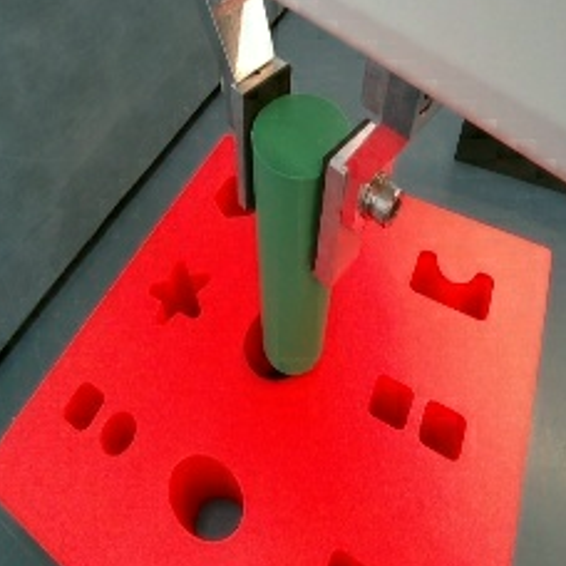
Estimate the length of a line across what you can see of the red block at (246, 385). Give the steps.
Physical span ~ 24.0 cm
Edges: (61, 362), (528, 422)
Apparent span = sqrt((528 - 61)**2 + (422 - 362)**2) = 471 px
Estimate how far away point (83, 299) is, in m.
0.307
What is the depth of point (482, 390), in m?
0.186
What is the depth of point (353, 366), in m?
0.199
